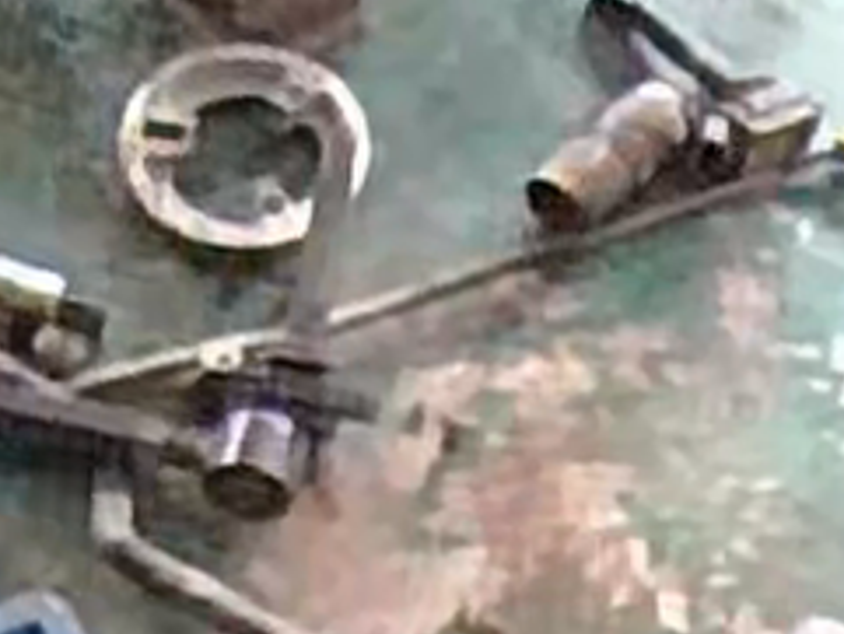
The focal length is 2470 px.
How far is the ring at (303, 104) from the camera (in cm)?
122.6
